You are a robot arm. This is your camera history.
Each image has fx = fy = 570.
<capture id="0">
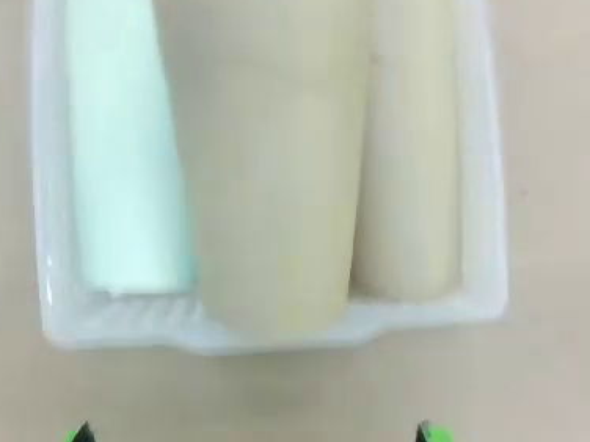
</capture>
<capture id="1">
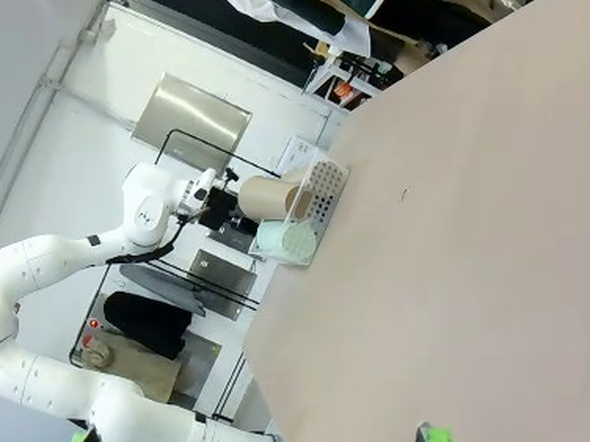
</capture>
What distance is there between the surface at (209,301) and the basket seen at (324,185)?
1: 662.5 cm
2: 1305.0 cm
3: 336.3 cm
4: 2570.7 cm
3
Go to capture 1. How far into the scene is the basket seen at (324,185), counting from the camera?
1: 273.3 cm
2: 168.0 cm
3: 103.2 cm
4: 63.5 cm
3
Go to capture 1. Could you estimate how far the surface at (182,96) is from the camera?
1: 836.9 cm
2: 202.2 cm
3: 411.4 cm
3
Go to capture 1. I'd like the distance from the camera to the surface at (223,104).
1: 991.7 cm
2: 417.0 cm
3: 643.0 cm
2
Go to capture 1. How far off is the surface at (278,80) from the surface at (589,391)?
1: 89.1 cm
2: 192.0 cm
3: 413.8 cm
3
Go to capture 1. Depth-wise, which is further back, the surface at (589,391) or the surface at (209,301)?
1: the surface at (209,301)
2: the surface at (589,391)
1
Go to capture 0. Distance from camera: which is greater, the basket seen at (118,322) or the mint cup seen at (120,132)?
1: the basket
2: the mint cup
1
